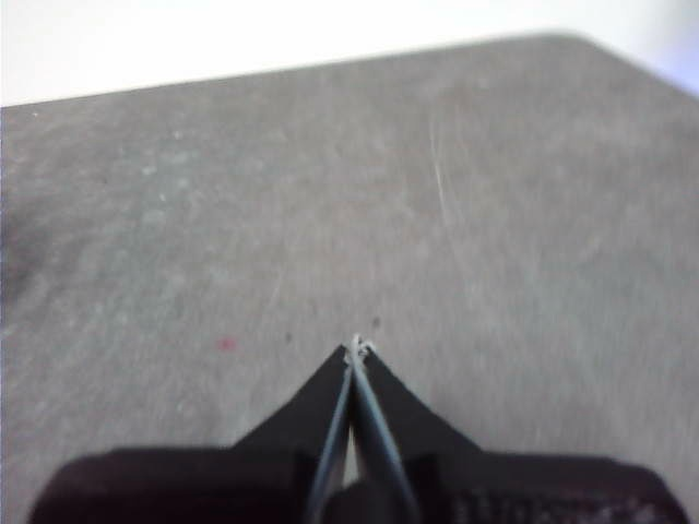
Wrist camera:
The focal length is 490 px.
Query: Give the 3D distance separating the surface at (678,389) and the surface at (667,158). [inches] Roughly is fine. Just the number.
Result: 10
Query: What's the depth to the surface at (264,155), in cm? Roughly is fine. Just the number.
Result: 50
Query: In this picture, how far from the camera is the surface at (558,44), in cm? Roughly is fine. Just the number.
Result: 71
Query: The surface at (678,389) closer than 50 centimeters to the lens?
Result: Yes.
